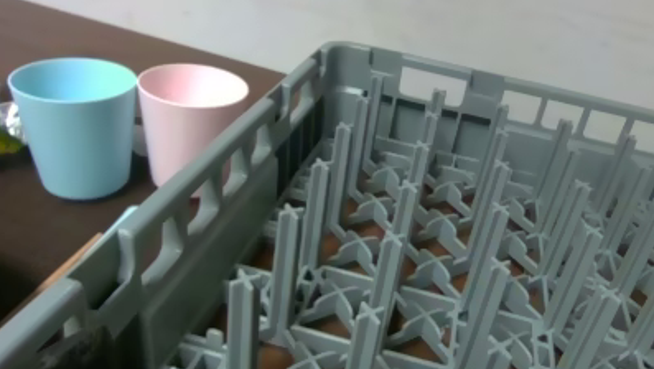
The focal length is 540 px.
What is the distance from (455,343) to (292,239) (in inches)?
4.38

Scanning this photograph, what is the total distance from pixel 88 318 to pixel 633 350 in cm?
29.7

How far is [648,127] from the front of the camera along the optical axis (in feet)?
1.492

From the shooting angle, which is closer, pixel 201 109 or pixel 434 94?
pixel 201 109

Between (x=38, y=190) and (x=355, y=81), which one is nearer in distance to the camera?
(x=38, y=190)

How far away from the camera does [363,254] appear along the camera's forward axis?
0.362 meters

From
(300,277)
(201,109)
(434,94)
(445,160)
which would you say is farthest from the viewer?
(445,160)

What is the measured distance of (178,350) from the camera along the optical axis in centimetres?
28.7

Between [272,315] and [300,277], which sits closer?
[272,315]

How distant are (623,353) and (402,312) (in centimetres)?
13.9

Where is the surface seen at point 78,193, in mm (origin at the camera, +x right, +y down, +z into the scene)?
(-172, 6, 399)

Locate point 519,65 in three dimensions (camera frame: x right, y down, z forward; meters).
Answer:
(0.205, -0.127, 0.545)

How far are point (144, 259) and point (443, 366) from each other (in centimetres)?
16.5

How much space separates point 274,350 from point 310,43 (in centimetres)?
42.4

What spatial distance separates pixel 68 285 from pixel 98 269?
0.060 feet

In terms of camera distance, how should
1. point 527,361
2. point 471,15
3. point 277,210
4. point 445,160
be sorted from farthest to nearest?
point 471,15 > point 445,160 > point 277,210 > point 527,361

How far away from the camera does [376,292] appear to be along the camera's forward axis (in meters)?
0.329

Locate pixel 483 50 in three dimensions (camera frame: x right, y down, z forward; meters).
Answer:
(0.168, -0.144, 0.554)

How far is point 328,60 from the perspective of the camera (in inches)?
18.76

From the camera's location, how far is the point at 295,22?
24.97 inches

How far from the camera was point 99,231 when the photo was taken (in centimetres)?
37.9

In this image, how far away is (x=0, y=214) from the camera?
1.255 feet

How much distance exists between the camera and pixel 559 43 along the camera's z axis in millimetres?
520
